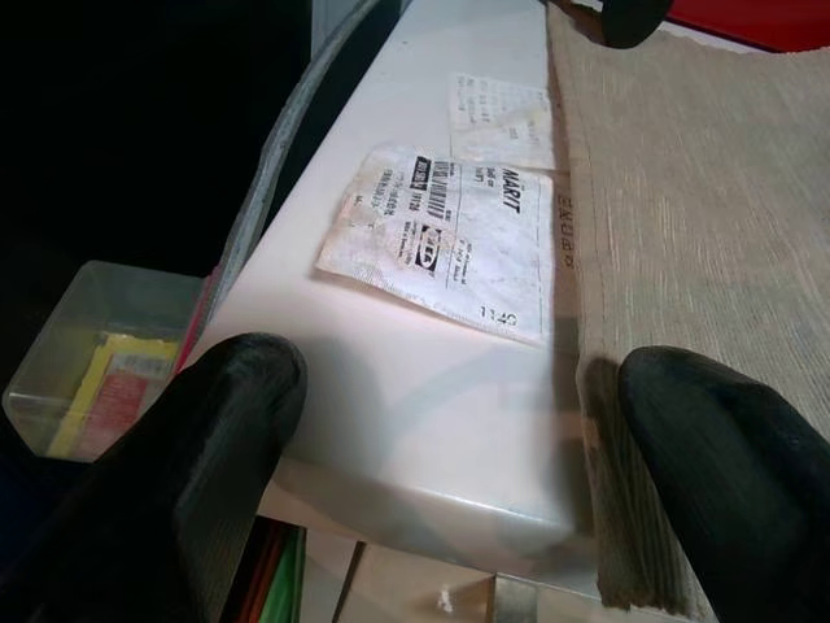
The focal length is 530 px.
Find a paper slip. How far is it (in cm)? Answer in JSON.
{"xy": [448, 234], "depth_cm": 13.4}
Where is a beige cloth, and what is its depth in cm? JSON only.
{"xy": [698, 146], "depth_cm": 20.7}
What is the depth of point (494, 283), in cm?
13.0
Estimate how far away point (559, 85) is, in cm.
21.6
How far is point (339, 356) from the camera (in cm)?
10.9
